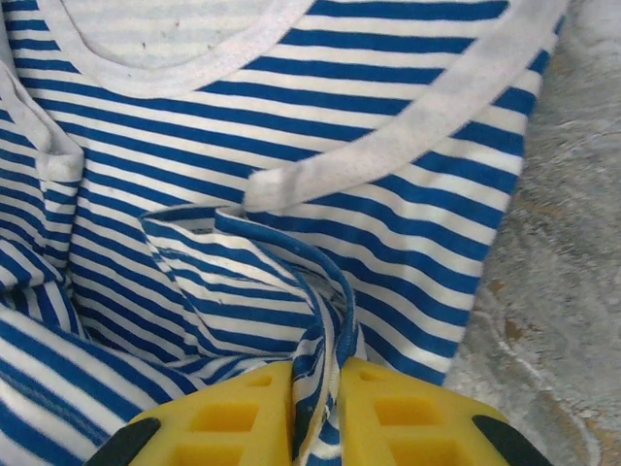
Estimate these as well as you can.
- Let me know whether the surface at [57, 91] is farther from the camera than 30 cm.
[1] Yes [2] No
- 2
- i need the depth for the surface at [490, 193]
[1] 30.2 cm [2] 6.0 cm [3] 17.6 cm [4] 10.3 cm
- 4
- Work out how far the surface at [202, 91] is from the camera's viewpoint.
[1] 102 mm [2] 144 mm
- 2
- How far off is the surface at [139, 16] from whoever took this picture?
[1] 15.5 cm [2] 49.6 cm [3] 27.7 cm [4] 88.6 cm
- 1
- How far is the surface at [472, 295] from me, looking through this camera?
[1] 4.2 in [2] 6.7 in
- 1
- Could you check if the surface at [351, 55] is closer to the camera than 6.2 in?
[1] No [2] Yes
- 2
